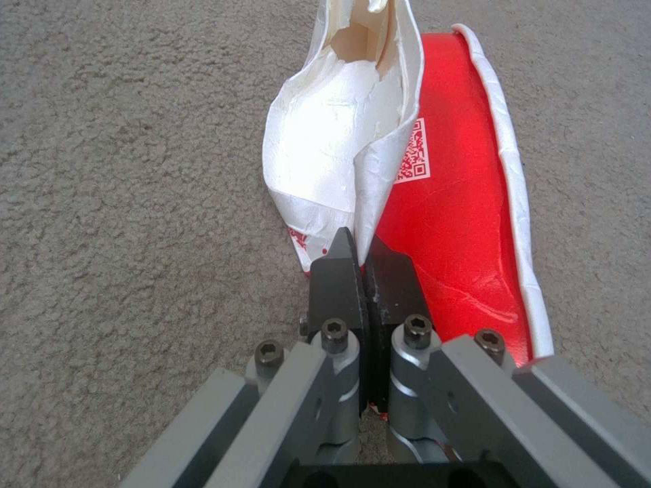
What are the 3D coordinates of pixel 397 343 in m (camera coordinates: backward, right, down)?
(-0.091, 0.019, 0.020)

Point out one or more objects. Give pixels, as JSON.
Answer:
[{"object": "floor", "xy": [135, 169]}, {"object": "wrapper", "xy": [413, 177]}]

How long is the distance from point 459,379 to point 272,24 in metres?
0.198

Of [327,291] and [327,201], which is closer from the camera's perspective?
[327,291]

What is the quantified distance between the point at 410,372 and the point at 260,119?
0.410 ft

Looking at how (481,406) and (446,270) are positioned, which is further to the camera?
(446,270)

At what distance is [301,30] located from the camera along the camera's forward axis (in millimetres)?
214

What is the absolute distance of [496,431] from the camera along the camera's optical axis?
0.216ft

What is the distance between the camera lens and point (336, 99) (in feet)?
0.542

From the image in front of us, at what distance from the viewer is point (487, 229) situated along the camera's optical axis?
147mm

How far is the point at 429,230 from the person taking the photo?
0.496 feet

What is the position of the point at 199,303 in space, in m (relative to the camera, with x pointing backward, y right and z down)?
(-0.129, -0.050, 0.017)

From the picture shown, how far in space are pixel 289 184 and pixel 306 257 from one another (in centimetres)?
2.6

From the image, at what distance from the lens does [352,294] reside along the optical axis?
0.106 m

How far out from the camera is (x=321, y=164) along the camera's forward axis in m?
0.154

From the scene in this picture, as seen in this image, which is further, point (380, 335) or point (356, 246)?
point (356, 246)

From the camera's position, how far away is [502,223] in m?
0.146
